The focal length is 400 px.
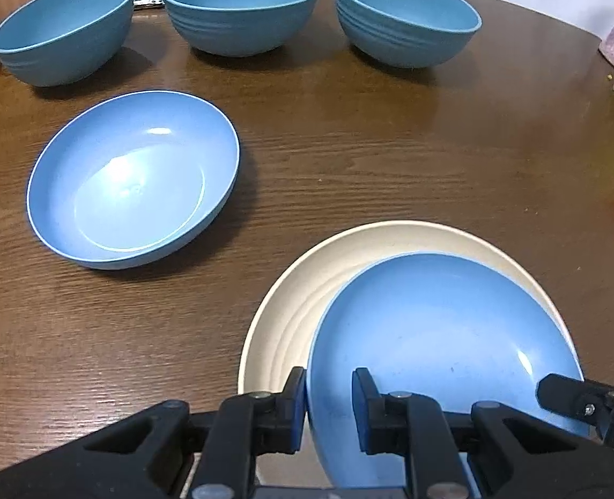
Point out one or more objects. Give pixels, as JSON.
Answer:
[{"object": "cream plate", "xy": [334, 276]}]

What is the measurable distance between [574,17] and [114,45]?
1.033m

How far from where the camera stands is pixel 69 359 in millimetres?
200

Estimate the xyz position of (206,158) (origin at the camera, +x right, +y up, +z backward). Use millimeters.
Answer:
(-70, 63, -268)

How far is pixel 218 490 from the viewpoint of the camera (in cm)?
5.9

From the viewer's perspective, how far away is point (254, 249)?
9.90 inches

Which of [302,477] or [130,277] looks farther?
[130,277]

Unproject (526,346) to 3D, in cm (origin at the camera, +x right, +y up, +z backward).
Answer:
(11.5, -5.0, -18.3)

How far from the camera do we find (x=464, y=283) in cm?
19.3

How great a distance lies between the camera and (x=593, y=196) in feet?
1.082

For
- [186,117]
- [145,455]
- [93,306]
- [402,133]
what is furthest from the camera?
[402,133]

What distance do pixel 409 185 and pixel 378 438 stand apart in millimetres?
230

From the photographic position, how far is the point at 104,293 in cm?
22.4

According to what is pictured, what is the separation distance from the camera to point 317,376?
0.156m

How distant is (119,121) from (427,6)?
35.2cm

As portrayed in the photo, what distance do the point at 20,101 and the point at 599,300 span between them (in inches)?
22.30

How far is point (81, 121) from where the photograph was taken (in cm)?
25.4

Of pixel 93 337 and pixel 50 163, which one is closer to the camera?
pixel 93 337
